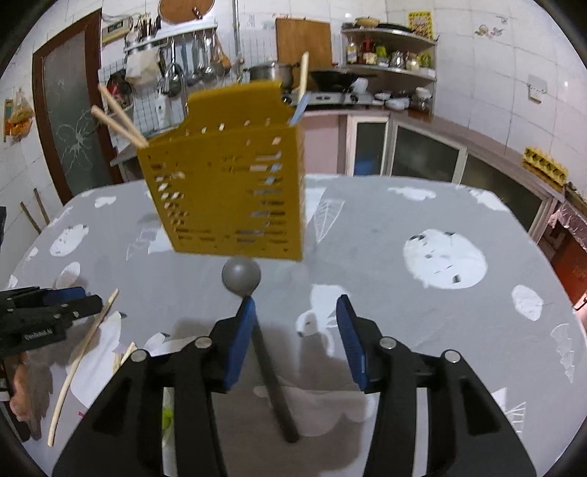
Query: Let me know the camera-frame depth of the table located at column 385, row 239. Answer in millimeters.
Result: The table located at column 385, row 239 sits about 237 mm away.
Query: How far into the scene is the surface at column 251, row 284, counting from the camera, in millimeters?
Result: 192 mm or so.
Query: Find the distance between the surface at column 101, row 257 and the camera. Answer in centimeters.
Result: That's 23.0 cm.
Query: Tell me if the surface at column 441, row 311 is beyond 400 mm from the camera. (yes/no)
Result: no
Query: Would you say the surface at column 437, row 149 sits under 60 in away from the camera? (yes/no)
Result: yes
